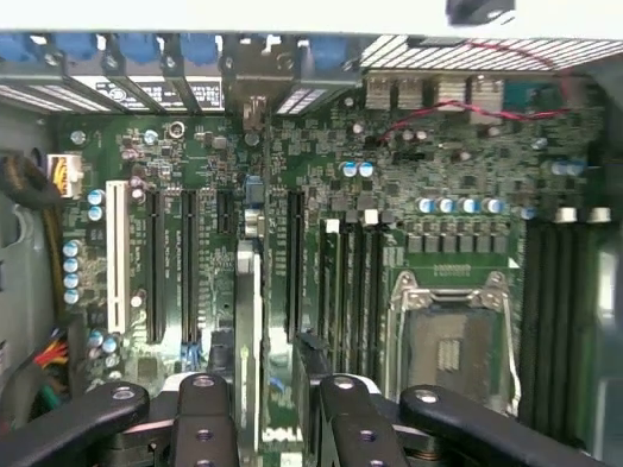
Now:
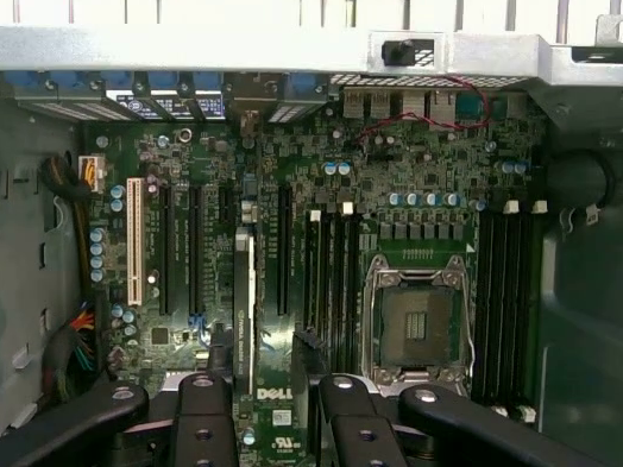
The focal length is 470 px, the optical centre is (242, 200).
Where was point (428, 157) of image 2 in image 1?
[466, 155]
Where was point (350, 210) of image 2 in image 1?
[374, 219]
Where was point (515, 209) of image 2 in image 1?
[570, 218]
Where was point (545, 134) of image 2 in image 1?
[603, 129]
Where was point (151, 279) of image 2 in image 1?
[137, 301]
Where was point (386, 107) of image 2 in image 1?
[418, 96]
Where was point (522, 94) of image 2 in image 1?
[582, 80]
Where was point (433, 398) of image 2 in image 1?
on the gripper
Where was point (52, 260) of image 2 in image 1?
[14, 282]
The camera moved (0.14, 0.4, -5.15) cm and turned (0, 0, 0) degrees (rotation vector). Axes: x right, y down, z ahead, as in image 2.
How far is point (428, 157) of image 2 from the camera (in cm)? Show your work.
In image 1: (466, 155)
Lens distortion: small
With the camera's turn undone = (466, 155) rotated by (0, 0, 0) degrees = (466, 155)
Shift in x = 466 - 428 = 38 px
Pixels from centre = 466 - 242 = 224 px
Depth = (focal length * move right - pixels from centre * move ahead) / shift = (470 * 0.14 - 224 * (-5.15)) / 38 = (65.8 - (-1153.6)) / 38 = 1219.4 / 38 = 32.1 cm
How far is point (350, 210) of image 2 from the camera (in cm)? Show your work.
In image 1: (374, 219)
Lens distortion: small
With the camera's turn undone = (374, 219) rotated by (0, 0, 0) degrees = (374, 219)
Shift in x = 374 - 350 = 24 px
Pixels from centre = 374 - 242 = 132 px
Depth = (focal length * move right - pixels from centre * move ahead) / shift = (470 * 0.14 - 132 * (-5.15)) / 24 = (65.8 - (-679.8)) / 24 = 745.6 / 24 = 31.1 cm
